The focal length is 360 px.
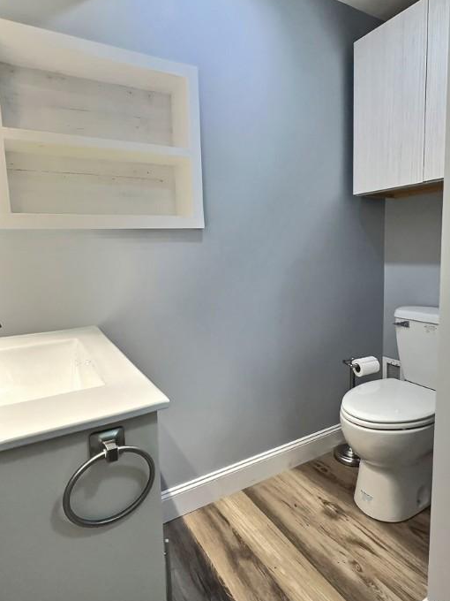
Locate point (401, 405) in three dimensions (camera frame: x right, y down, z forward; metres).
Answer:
(0.77, 0.45, 1.59)

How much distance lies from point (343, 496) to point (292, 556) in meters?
0.45

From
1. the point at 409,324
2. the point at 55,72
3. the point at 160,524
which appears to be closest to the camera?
the point at 160,524

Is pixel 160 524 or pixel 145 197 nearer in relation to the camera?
pixel 160 524

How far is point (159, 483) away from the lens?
0.76m

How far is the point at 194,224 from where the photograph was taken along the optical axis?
152 cm

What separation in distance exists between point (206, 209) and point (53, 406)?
1091 mm

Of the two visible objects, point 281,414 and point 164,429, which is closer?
point 164,429

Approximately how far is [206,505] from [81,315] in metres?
1.06

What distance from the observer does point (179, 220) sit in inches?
58.3

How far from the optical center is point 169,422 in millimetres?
1597

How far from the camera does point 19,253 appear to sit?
1.25m

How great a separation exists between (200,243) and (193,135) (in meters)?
0.44

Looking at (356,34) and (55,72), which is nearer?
(55,72)

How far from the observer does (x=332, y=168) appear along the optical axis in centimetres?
193

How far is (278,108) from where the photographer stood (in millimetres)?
1708

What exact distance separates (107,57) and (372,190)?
4.51 ft

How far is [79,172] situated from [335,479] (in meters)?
1.86

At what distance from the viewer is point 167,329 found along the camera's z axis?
5.08ft

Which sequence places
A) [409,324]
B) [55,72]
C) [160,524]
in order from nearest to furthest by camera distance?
[160,524] < [55,72] < [409,324]

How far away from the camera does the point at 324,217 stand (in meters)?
1.93

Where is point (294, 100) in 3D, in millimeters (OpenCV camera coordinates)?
(341, -987, 1749)

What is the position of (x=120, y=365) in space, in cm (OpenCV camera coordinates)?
(-26, 16, 90)
